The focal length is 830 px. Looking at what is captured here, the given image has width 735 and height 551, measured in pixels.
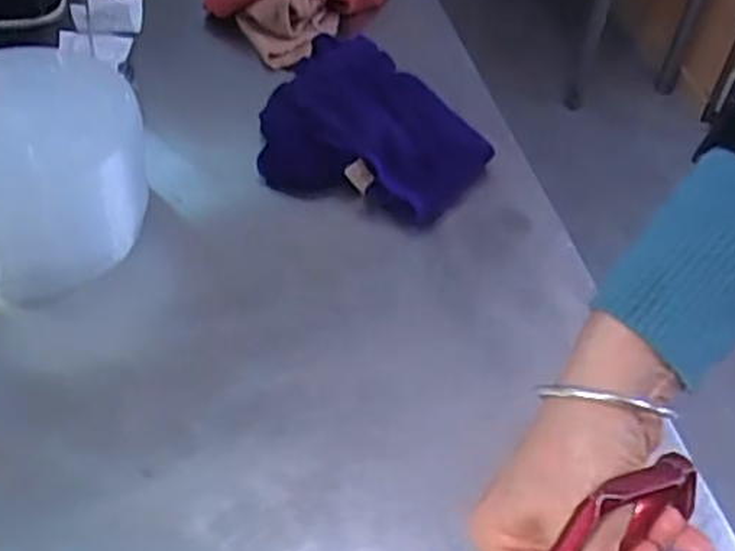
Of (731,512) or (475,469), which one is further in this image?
(731,512)

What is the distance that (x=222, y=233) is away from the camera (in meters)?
0.672

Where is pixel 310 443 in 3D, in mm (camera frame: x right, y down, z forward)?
(-38, 111, 555)

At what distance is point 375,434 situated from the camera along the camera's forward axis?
557 mm

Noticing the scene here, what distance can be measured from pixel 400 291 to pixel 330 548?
0.655ft

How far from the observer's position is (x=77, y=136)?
2.091 ft

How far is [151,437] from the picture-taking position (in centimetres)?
56.9

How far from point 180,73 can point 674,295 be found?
1.862 feet

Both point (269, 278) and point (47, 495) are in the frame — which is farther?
point (269, 278)

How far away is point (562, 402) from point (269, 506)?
0.248 meters

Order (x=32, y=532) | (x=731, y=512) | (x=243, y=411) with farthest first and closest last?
1. (x=731, y=512)
2. (x=243, y=411)
3. (x=32, y=532)

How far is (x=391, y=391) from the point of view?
575 millimetres

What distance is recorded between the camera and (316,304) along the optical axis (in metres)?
0.626

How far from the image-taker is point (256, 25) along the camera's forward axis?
0.832 meters

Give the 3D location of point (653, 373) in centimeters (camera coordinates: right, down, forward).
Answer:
(12.2, 4.2, 35.7)

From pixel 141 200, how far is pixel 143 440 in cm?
20.5

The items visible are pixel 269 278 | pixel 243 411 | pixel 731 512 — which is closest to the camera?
pixel 243 411

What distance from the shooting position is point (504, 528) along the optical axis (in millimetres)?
364

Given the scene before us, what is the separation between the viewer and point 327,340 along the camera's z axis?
60.5 cm

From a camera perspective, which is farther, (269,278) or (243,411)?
(269,278)

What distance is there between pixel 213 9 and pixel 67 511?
1.714ft

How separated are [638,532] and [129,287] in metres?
0.439

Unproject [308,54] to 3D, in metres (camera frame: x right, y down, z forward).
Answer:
(-0.056, -0.212, 0.796)
